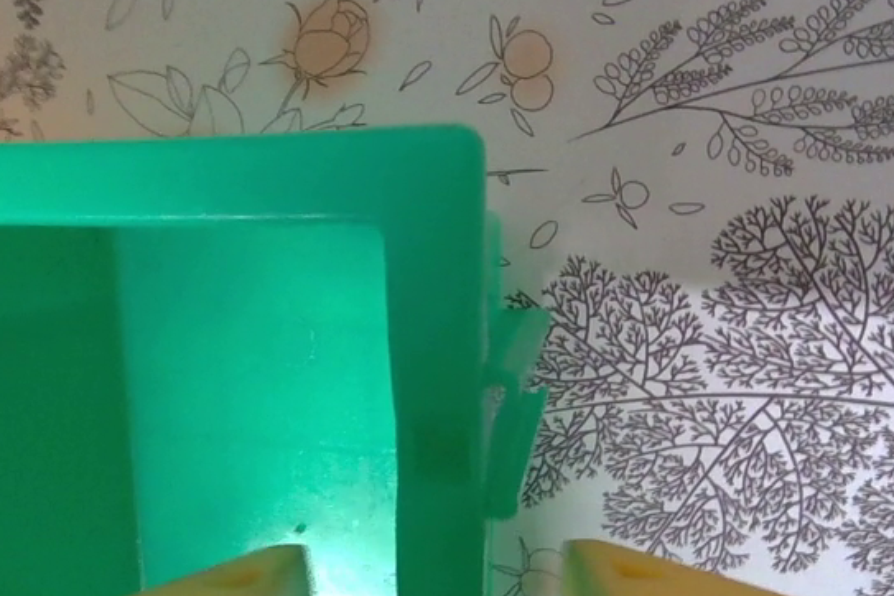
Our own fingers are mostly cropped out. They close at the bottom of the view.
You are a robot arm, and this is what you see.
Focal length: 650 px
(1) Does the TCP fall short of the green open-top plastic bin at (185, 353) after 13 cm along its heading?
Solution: Nope
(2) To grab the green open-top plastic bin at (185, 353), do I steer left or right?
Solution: Left
